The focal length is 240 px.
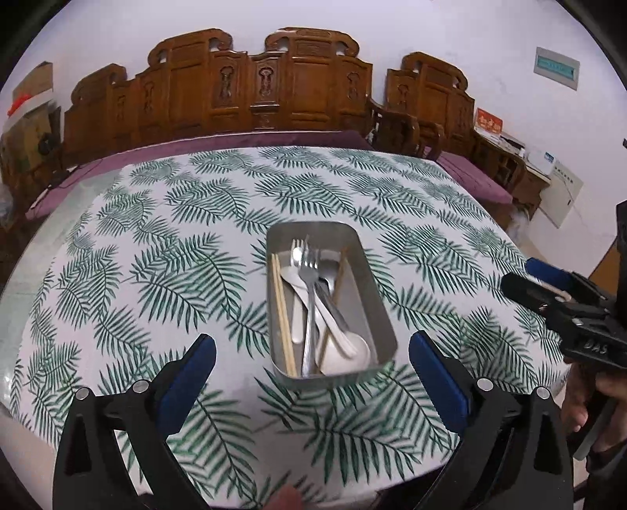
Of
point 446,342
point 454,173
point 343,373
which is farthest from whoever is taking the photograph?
point 454,173

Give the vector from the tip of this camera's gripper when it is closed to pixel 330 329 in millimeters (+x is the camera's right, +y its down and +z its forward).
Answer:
(19, 34, 129)

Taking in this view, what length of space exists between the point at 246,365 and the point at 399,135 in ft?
3.31

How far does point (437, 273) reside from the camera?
0.36 metres

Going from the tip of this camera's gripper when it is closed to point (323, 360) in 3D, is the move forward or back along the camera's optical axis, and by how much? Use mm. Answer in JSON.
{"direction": "forward", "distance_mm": 119}

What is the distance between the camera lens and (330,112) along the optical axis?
1.16m

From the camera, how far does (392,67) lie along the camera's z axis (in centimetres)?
103.4

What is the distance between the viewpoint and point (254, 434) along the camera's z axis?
19.0 centimetres

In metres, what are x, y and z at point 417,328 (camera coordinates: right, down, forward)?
(0.137, 0.081, 0.291)

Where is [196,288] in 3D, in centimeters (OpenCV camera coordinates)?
(-16.0, 3.0, 30.2)

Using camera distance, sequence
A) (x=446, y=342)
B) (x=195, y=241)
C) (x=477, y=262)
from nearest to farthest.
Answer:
(x=446, y=342), (x=195, y=241), (x=477, y=262)

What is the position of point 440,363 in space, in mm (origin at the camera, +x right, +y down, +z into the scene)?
(53, 41, 85)

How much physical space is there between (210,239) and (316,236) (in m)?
0.17

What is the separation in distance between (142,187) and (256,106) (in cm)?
90.6

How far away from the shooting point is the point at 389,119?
0.93 meters

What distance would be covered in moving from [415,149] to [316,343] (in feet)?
2.81

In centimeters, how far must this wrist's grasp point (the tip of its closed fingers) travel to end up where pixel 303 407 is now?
13.8

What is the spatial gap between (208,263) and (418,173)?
2.112 ft

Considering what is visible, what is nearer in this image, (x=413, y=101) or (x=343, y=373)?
(x=343, y=373)

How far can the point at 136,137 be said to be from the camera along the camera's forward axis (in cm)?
100.5

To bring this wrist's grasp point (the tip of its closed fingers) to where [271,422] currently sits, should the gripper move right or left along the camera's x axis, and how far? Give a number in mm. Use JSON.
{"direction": "left", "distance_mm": 41}

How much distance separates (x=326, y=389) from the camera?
23.1 cm

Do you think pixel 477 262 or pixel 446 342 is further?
pixel 477 262

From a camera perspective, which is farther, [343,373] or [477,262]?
[477,262]

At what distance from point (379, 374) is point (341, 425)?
0.07 meters

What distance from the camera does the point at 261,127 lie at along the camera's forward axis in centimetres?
114.7

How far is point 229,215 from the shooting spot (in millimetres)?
417
